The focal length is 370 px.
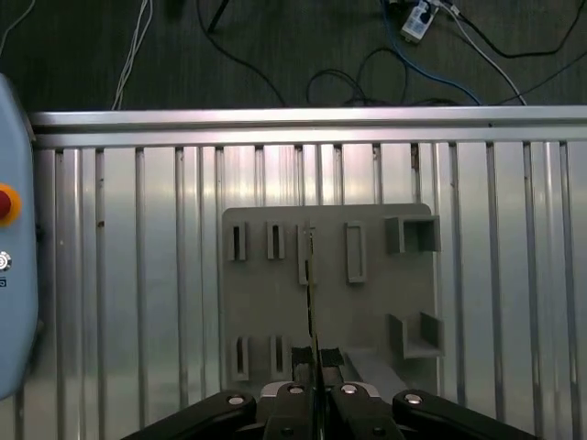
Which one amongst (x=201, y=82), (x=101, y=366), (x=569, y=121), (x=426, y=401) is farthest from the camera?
(x=201, y=82)

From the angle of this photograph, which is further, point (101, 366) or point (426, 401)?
point (101, 366)

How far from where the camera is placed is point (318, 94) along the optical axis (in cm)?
121.6

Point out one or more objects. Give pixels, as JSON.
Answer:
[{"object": "narrow slot holder", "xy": [304, 260]}]

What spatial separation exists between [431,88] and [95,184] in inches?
46.54

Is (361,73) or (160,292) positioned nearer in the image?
(160,292)

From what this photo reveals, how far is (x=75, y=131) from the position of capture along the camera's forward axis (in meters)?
0.363

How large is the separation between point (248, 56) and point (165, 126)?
37.93 inches

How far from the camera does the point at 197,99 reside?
1201 millimetres

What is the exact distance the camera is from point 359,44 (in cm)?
122.6

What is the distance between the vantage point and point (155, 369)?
0.355 metres

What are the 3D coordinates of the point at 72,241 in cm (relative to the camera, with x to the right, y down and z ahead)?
(-21.7, 1.6, 35.7)

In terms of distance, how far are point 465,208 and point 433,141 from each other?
0.251 ft

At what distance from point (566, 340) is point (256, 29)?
1218 mm

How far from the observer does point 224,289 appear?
35.4 centimetres

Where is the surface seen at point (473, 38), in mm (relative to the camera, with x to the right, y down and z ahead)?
(634, -653, 1253)

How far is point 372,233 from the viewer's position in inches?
14.14

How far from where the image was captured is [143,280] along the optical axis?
0.358 meters
